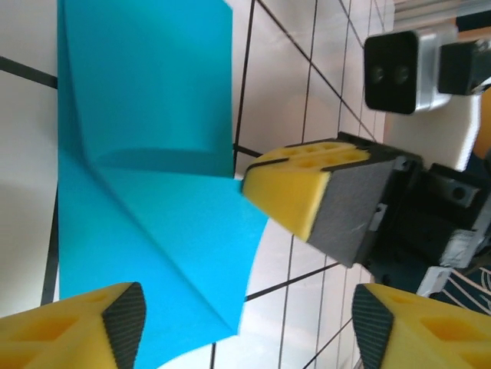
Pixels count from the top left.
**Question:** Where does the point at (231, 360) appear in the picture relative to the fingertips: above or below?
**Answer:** In the picture, the point at (231, 360) is below the fingertips.

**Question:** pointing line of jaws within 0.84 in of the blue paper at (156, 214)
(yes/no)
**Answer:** No.

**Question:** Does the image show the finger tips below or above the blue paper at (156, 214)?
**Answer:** In the image, the finger tips are below the blue paper at (156, 214).

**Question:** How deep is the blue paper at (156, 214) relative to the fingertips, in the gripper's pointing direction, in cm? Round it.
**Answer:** 5 cm from the fingertips.

